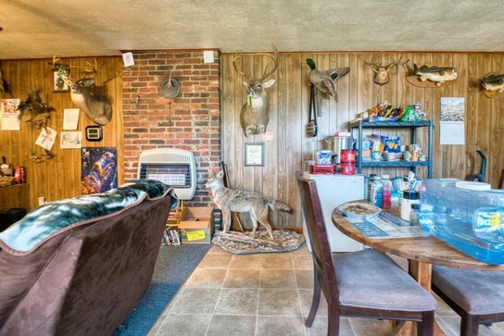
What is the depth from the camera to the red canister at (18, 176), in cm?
349.8
